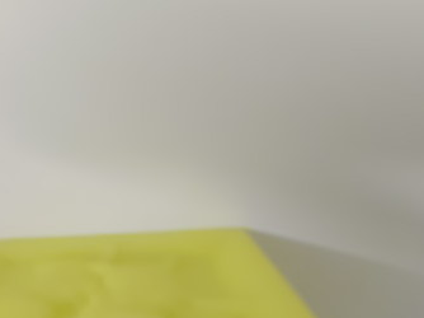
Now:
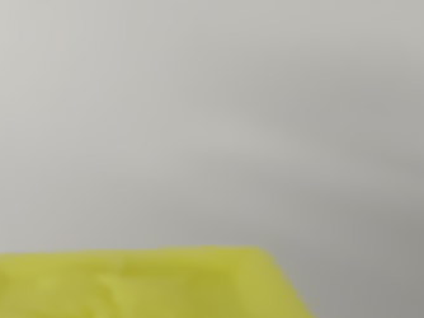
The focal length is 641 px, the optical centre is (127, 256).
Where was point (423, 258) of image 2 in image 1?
out of view
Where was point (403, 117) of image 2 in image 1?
out of view
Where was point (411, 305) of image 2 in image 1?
out of view
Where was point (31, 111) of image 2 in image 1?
out of view
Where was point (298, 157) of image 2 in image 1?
out of view
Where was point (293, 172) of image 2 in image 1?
out of view
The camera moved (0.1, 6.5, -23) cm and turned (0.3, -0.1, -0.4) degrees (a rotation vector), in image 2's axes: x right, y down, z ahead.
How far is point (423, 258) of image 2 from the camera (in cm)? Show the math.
Same point in image 1: out of view, so can't triangulate
Depth by eye: about 37.2 cm
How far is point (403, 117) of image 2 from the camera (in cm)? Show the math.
Same point in image 1: out of view, so can't triangulate
Depth by eye: about 35.0 cm
